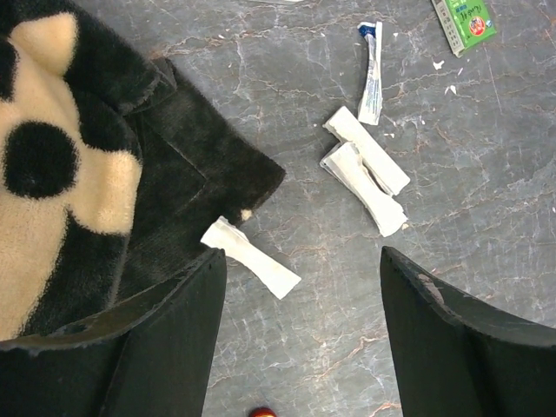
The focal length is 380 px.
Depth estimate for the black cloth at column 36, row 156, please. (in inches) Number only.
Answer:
6.3
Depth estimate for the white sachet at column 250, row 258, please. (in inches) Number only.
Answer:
11.2
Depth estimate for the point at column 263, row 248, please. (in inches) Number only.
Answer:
11.8
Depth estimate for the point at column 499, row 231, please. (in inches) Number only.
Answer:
13.2
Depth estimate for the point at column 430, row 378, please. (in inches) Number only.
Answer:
3.4
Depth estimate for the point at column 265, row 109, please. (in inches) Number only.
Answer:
11.5
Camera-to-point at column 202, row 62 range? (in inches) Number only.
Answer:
11.2
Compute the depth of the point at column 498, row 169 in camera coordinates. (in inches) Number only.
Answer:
13.0
